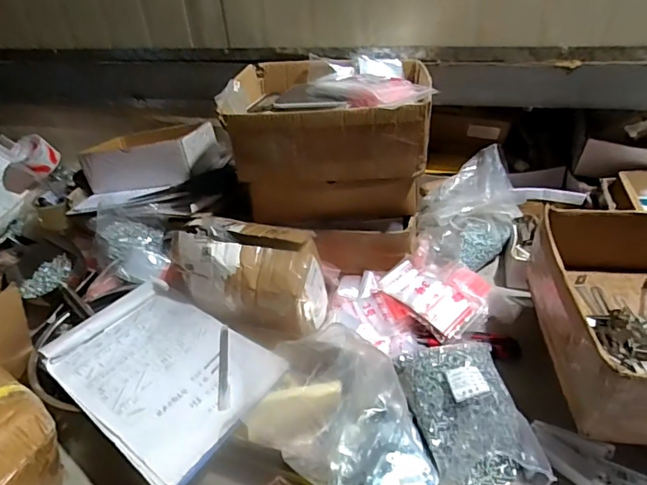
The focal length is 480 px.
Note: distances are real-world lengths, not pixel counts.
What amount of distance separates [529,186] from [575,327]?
51.8 centimetres

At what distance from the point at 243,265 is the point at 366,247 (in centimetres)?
25.1

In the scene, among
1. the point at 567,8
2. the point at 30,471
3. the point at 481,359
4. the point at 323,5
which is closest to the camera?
the point at 30,471

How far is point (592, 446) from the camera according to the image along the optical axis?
23.88 inches

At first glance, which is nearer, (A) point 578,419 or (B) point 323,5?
(A) point 578,419

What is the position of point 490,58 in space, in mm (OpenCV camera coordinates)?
(288, -318, 841)

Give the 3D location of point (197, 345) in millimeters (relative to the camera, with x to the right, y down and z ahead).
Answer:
(-184, 151, 688)

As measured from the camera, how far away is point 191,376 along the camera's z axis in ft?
2.115

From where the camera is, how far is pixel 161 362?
2.178ft

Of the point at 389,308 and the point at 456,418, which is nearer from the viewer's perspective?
the point at 456,418

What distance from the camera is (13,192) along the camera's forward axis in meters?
1.128

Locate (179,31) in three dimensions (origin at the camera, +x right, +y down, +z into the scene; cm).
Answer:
(-29.2, -42.7, 95.5)

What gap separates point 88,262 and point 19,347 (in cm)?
20.5

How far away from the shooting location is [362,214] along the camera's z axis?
2.718ft

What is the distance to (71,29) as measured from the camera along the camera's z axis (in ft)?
3.252

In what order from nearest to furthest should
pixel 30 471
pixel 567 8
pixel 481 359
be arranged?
pixel 30 471 → pixel 481 359 → pixel 567 8

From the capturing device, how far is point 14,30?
1019 millimetres

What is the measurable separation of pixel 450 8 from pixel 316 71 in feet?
0.818

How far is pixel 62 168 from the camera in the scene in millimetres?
1125

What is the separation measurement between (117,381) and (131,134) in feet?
2.054

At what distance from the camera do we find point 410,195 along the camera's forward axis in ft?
2.691

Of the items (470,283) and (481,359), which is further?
(470,283)

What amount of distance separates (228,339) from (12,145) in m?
0.834
